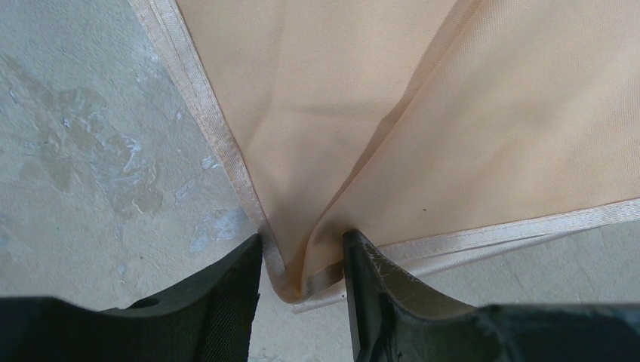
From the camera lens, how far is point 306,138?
0.13 meters

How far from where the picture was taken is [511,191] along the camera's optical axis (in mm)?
139

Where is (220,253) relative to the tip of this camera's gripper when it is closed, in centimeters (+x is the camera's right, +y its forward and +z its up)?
(-4.2, 0.7, -0.8)

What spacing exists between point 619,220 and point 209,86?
188 mm

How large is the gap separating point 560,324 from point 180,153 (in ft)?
0.44

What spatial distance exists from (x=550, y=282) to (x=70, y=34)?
0.24m

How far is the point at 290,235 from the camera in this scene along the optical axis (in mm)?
147

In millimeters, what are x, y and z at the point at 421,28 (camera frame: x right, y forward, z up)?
(34, 113, 55)

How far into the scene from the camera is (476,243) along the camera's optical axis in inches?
5.86

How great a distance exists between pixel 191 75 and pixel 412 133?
0.280 feet

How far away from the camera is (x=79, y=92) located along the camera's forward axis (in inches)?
4.83

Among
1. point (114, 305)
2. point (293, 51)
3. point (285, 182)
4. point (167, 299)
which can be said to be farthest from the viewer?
point (114, 305)

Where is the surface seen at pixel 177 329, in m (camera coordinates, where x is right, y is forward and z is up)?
(-0.029, 0.063, -0.028)

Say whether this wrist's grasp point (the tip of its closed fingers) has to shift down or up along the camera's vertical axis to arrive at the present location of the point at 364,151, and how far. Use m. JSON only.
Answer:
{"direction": "up", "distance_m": 0.038}

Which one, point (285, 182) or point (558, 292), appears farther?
point (558, 292)

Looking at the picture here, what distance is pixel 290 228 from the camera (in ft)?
0.48

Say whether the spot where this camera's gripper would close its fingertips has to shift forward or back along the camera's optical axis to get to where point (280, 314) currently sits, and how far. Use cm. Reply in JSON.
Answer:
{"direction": "forward", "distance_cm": 2.5}

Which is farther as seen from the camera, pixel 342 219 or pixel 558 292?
pixel 558 292

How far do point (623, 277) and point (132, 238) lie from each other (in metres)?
0.25

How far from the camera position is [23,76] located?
12.0 centimetres

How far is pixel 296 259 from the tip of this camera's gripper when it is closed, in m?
0.01

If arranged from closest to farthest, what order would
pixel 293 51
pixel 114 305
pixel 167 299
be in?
pixel 167 299, pixel 293 51, pixel 114 305

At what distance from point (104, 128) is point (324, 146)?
0.09 meters

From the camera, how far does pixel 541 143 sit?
0.13 metres

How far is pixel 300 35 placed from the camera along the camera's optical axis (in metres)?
0.11

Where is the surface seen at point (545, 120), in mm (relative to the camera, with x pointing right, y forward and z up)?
(87, 126, 25)

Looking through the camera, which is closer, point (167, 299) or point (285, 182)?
point (167, 299)
